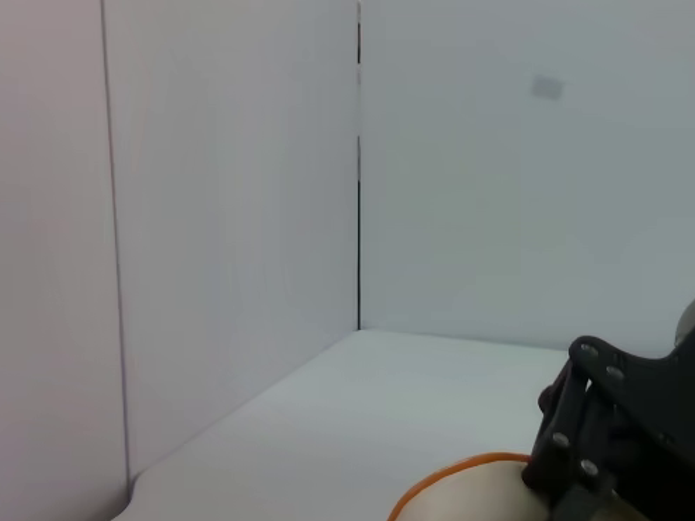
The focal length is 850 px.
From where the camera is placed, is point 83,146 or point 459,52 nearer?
point 83,146

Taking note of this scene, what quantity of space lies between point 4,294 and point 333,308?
0.464 meters

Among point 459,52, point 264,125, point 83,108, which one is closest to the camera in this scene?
point 83,108

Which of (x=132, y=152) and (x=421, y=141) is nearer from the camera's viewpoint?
(x=132, y=152)

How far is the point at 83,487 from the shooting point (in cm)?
55.5

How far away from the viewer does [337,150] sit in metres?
0.891

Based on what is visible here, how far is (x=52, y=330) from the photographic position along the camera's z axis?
520 millimetres

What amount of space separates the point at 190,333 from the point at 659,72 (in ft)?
1.641

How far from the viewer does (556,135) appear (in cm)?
85.5

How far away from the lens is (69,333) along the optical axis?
0.533 meters

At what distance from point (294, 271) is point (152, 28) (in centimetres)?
29.3

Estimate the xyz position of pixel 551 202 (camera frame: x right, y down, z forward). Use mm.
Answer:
(208, -59, 869)

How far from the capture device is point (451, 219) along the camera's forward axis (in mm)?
915

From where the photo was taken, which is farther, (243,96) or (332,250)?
(332,250)

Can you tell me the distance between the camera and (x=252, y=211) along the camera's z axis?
73.4 cm

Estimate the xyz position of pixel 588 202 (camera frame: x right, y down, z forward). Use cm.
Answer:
(24.3, -5.8, 85.4)

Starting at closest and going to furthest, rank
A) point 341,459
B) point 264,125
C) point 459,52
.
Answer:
point 341,459 → point 264,125 → point 459,52

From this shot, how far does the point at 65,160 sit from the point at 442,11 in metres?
0.490

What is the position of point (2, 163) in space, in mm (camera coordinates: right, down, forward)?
(-187, -53, 474)

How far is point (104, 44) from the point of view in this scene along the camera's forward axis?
1.803 feet

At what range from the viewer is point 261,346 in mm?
769

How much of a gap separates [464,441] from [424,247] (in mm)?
308

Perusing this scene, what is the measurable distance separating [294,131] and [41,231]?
0.337 m
